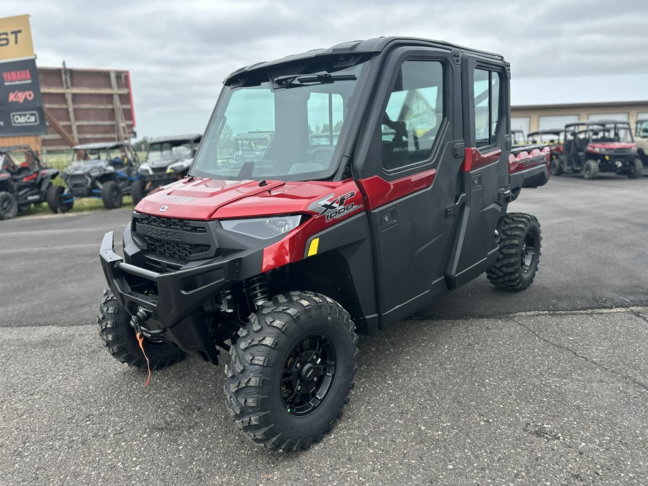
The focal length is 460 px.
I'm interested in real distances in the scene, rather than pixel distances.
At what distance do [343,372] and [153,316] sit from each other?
45.9 inches

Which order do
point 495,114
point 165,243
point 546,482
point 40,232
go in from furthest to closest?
point 40,232, point 495,114, point 165,243, point 546,482

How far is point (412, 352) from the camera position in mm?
3680

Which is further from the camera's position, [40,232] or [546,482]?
[40,232]

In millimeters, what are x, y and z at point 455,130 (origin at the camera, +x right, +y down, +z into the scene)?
(996, -852, 3514)

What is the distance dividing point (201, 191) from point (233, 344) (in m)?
0.94

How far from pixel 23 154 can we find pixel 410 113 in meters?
14.6

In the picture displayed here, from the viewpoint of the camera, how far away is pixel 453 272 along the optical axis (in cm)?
366

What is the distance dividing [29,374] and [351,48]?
3425 millimetres

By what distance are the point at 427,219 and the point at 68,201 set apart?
13.5 m

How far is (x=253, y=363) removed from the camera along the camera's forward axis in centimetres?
241

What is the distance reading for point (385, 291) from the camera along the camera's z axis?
3.06 metres

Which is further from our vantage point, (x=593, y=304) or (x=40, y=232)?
(x=40, y=232)

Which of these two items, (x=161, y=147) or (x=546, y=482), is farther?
(x=161, y=147)

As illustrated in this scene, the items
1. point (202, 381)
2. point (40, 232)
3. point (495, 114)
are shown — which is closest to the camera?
point (202, 381)

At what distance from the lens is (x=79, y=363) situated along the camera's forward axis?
3.75 metres

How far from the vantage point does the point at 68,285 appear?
19.5 feet

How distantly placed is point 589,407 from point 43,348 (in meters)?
4.31

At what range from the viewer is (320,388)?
9.18ft

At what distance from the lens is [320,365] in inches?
108

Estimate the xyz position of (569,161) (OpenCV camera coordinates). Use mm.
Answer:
(9480, -3146, 17922)

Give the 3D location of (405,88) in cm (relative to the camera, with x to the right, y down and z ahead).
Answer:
(56, -106, 318)

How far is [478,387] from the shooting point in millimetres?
3154
